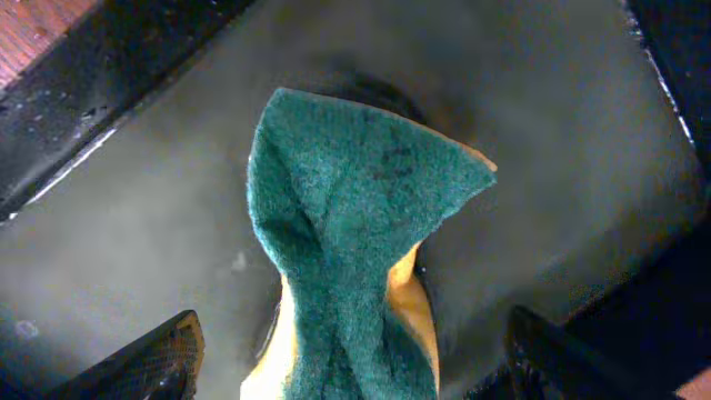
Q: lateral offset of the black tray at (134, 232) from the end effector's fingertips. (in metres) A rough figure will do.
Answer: Roughly 0.08 m to the left for the black tray at (134, 232).
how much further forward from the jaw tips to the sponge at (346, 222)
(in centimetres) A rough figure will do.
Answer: 2 cm in the pointing direction.
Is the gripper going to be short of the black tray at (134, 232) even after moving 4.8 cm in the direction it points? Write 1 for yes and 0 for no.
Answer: 0
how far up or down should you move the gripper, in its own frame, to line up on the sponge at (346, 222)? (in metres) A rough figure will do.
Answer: The up/down move of the end effector in its own frame that lines it up with the sponge at (346, 222) is 0.02 m up.
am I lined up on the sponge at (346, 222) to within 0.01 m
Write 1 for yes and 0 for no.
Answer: 0
